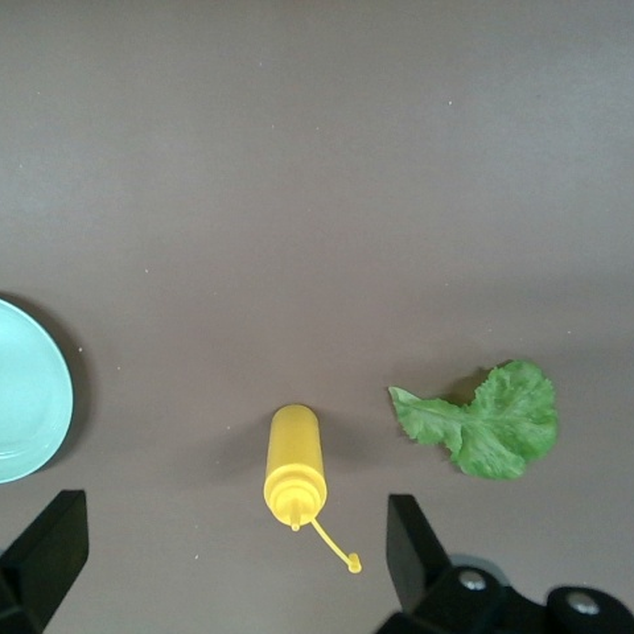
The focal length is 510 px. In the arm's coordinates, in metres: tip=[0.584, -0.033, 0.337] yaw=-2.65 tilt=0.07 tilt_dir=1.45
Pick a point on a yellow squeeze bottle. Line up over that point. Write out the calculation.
Yellow squeeze bottle: pixel (296, 462)
Spot straight below the gripper: (274, 321)
Gap right in the image ≈ 0.019 m
Gap up in the image ≈ -0.087 m
Image right, in the arm's axes = (cos(yaw), sin(yaw)) = (cos(-2.65), sin(-2.65)) = (-0.882, -0.472)
Image up, in the arm's axes = (-sin(yaw), cos(yaw)) = (0.472, -0.882)
Move = gap right · image right + gap up · image up = 0.019 · (-0.882, -0.472) + (-0.087) · (0.472, -0.882) = (-0.058, 0.068) m
Target = tip + move = (0.584, -0.033) + (-0.058, 0.068) = (0.526, 0.035) m
Distance to move = √((-0.058)² + 0.068²) = 0.089 m
Already lined up (within 0.02 m)? 0.089 ≥ 0.02, so no
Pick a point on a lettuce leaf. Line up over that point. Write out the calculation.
Lettuce leaf: pixel (490, 420)
Spot straight below the gripper: (274, 321)
Gap right in the image ≈ 0.210 m
Gap up in the image ≈ -0.098 m
Image right, in the arm's axes = (cos(yaw), sin(yaw)) = (cos(-2.65), sin(-2.65)) = (-0.882, -0.472)
Image up, in the arm's axes = (-sin(yaw), cos(yaw)) = (0.472, -0.882)
Move = gap right · image right + gap up · image up = 0.210 · (-0.882, -0.472) + (-0.098) · (0.472, -0.882) = (-0.231, -0.013) m
Target = tip + move = (0.584, -0.033) + (-0.231, -0.013) = (0.353, -0.046) m
Distance to move = √((-0.231)² + (-0.013)²) = 0.231 m
Already lined up (within 0.02 m)? 0.231 ≥ 0.02, so no
